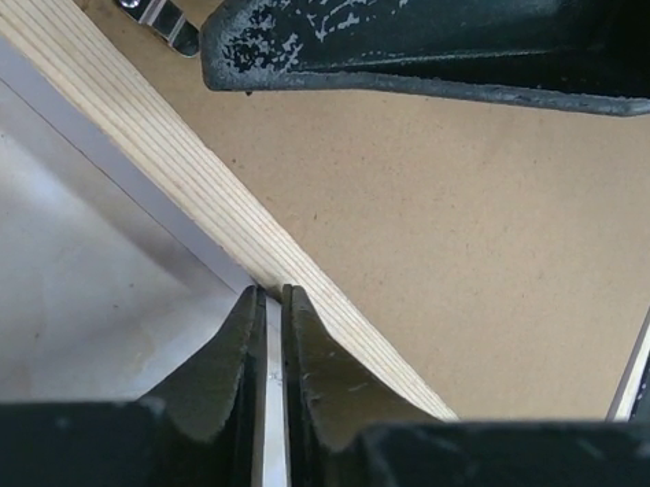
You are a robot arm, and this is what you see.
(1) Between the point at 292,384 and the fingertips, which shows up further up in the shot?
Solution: the fingertips
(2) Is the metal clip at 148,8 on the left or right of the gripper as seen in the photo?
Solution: left
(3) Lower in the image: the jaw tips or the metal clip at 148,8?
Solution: the jaw tips
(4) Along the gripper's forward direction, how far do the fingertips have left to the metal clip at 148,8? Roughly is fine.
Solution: 4 cm
